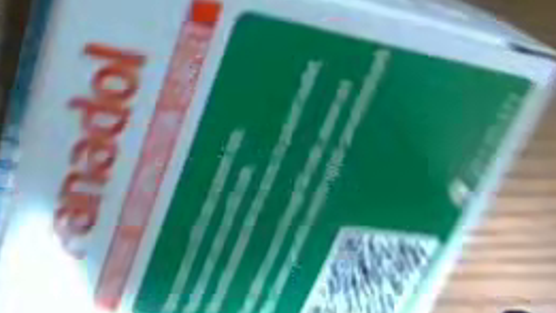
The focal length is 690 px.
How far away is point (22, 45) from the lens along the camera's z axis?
7.8 cm

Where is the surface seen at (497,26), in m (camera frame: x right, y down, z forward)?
(0.026, -0.016, 0.090)

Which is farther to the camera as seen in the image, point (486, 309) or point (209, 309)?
point (486, 309)

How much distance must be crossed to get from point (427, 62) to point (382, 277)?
0.093ft

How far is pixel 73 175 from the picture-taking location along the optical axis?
0.068 meters

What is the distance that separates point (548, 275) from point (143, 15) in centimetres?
11.2

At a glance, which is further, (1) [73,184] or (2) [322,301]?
(2) [322,301]

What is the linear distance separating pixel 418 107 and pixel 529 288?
81mm

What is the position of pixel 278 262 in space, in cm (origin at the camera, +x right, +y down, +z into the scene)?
(0.0, 1.2, 8.3)

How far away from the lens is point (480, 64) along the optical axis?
81mm

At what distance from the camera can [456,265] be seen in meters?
0.134

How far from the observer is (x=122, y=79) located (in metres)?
0.065

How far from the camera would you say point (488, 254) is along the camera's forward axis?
0.446ft

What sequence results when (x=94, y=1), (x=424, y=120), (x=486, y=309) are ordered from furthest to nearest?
(x=486, y=309) > (x=424, y=120) > (x=94, y=1)

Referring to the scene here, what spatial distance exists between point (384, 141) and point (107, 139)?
3.1cm

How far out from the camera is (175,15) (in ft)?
0.210

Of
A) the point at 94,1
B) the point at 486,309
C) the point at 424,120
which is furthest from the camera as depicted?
the point at 486,309

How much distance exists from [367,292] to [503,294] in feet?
0.208

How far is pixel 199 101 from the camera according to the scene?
69 millimetres

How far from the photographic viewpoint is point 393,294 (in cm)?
9.3

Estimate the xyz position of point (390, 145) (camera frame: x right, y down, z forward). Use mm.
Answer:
(12, -1, 81)

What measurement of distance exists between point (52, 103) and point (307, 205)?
31mm

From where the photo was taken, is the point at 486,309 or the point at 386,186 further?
the point at 486,309
